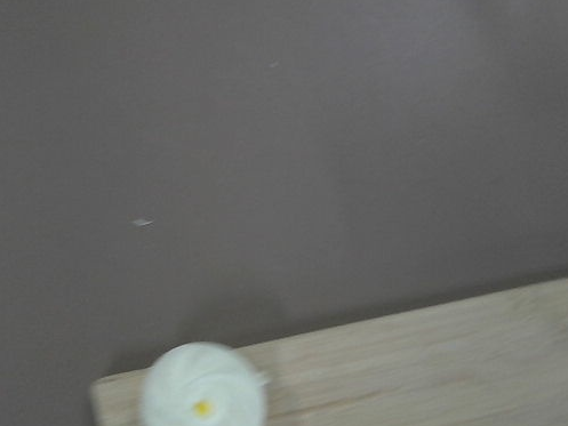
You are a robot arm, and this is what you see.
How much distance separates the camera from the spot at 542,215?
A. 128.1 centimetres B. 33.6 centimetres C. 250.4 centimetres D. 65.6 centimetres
B
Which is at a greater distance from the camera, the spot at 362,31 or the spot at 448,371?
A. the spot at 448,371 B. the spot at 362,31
B
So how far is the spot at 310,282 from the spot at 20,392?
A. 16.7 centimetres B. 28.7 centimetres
A
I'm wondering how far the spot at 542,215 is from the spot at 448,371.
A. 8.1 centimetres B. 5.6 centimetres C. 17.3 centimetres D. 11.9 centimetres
D
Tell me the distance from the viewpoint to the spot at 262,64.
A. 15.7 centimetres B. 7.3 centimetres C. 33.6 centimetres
C
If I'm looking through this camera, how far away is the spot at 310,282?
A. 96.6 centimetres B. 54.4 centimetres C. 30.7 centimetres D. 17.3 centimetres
C
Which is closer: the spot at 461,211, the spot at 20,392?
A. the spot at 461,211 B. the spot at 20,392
B
